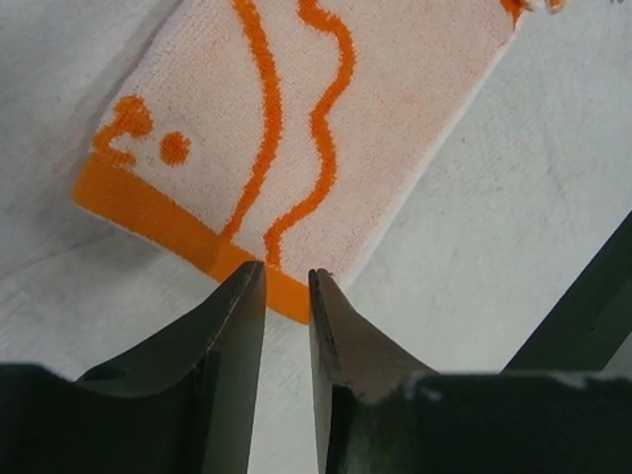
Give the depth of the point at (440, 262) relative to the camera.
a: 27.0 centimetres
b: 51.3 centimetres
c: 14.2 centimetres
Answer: a
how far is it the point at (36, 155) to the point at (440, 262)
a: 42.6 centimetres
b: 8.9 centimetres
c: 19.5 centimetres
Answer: c
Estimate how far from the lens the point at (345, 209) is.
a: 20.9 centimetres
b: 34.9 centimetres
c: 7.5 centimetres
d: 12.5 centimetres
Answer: a
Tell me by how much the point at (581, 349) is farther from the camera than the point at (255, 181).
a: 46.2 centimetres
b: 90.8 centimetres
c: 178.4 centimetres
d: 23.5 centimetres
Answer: d
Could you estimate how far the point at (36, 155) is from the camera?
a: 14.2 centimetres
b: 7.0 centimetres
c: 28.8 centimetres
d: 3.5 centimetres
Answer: a
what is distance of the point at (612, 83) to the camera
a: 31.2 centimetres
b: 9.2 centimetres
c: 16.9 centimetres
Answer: a
